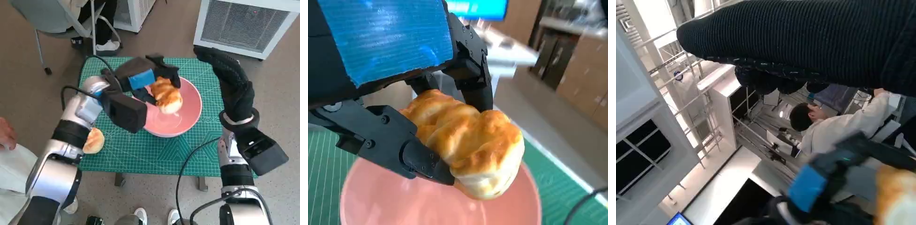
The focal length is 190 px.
How far from point (766, 32) is the glove at (813, 42)? No need to be exact.

2 cm

At what distance from the camera does the glove at (813, 42) appear? No need to be exact.

7 cm

How far are point (829, 56) and point (874, 7) from each other? No need to be exact.

2 cm

please estimate depth for point (815, 14)
No need to be exact.

7 cm

Find the depth of point (826, 49). No need to be exact.

7 cm

Point (829, 56) — depth? No need to be exact.

7 cm

Check whether the distance from the camera to point (762, 17) is below 4 cm. Write 1 for yes and 0 for no.

0

what is distance of point (852, 50) to the camera
No need to be exact.

7 cm

